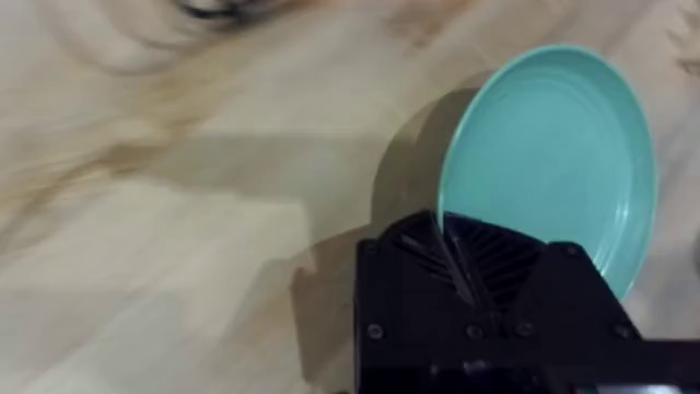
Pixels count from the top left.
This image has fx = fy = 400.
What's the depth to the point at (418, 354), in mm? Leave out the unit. 107
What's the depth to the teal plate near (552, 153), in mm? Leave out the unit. 220
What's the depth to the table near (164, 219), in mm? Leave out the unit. 199
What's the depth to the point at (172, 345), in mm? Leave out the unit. 195
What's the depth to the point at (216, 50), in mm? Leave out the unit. 214
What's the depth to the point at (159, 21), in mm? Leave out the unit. 207
